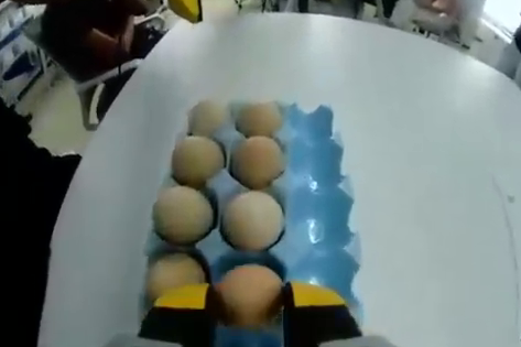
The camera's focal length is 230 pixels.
Making a collage where they overlap and the real depth order is kept, which of the brown egg seen at (250, 290) or the tan egg seen at (258, 162) goes behind?
The tan egg
Which statement about distance from the camera is false: the brown egg seen at (250, 290) is nearer or the tan egg seen at (258, 162) is nearer?
The tan egg is nearer
Treating the image as a 2D array with row 0 at the bottom, is the tan egg seen at (258, 162) in a lower-numbered row than the brown egg seen at (250, 290)?
No
